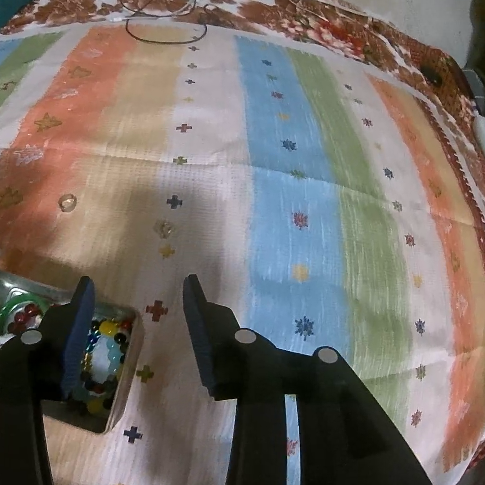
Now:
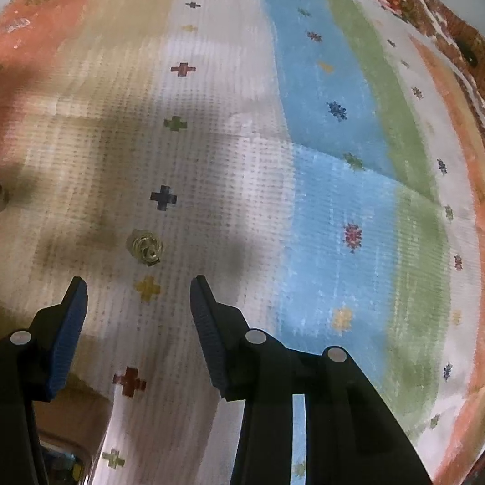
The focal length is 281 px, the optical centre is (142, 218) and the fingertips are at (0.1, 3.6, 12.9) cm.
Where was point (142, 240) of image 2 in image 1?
[162, 225]
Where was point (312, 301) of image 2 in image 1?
[274, 258]
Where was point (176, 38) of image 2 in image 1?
[179, 106]
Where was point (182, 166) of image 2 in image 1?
[185, 183]
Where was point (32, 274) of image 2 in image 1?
[93, 246]
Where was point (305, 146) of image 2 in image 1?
[261, 167]
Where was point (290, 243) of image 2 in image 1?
[253, 221]
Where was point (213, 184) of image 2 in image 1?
[204, 192]
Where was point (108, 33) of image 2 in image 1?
[134, 103]
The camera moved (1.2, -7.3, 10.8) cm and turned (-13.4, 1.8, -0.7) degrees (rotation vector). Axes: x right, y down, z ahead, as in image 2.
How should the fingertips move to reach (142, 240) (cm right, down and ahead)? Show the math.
Same point in image 1: (162, 225)
Lens distortion: small
With the camera's turn undone = (162, 225) rotated by (13.4, -1.8, 0.7) degrees = (154, 159)
Parallax in y = 159 - 240 = -81 px
Pixels from centre = 159 - 218 = -59 px
Depth = (focal length × move down - pixels from centre × move ahead) / parallax = (281 × (-7.3) - (-59) × 10.8) / (-81) = (-2051.3 - (-637.2)) / (-81) = -1414.1 / (-81) = 17.5 cm
Right of the camera = (x - centre x) × depth / focal length = (142 - 142) × 17.5 / 281 = 0.0 cm
Down from the camera = (y - centre y) × depth / focal length = (240 - 218) × 17.5 / 281 = 1.4 cm
From the fingertips = (right, down, depth) - fingertips = (0.0, 1.4, 17.5) - (0.1, 3.6, 12.9) = (-0.1, -2.2, 4.6) cm
Between the fingers? no
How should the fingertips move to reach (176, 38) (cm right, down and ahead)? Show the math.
Same point in image 1: (179, 106)
Lens distortion: too large to triangulate
Depth ≈ 21.6 cm
Right of the camera ≈ 3.0 cm
Down from the camera ≈ -16.3 cm
From the fingertips = (right, down, depth) - fingertips = (3.0, -16.3, 21.6) - (0.1, 3.6, 12.9) = (2.9, -19.9, 8.7) cm
Between the fingers? no
